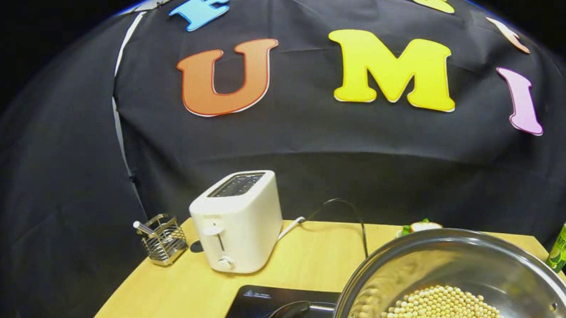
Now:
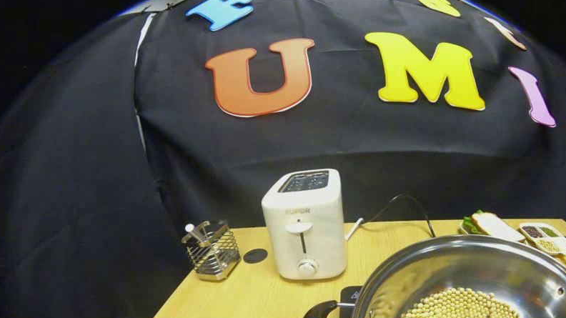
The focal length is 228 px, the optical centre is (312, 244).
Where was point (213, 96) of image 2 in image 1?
[180, 95]
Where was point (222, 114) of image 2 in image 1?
[187, 113]
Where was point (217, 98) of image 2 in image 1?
[184, 98]
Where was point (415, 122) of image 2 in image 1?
[371, 123]
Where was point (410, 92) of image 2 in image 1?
[368, 91]
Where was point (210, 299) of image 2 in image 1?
[159, 281]
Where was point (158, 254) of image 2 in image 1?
[129, 237]
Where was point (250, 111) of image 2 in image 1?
[211, 111]
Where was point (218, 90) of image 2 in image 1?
[185, 90]
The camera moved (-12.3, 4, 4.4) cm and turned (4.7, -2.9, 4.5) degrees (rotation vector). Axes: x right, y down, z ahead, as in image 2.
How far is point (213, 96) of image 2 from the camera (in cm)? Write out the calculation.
Match in image 1: (180, 95)
Lens distortion: too large to triangulate
Estimated depth ≈ 46.5 cm
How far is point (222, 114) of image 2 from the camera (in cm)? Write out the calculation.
Match in image 1: (187, 113)
Lens distortion: too large to triangulate
Estimated depth ≈ 49.6 cm
